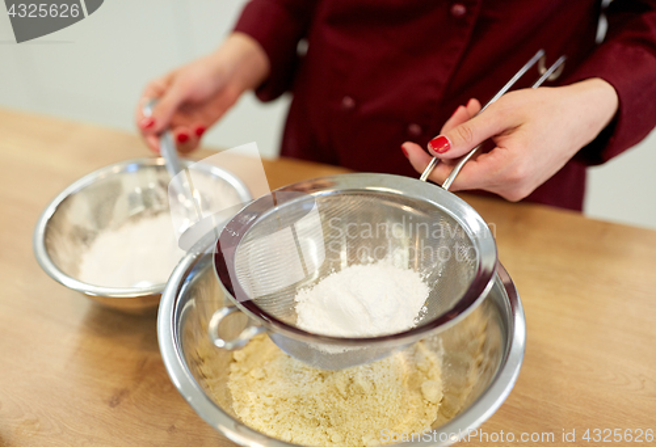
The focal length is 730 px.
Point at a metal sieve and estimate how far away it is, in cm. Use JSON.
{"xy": [345, 240], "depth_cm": 52.9}
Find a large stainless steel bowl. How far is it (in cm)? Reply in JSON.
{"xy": [462, 357], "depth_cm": 49.4}
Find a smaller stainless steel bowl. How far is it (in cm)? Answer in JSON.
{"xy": [109, 213], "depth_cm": 62.4}
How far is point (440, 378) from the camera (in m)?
0.499
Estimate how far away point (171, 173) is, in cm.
62.2
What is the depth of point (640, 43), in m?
0.571
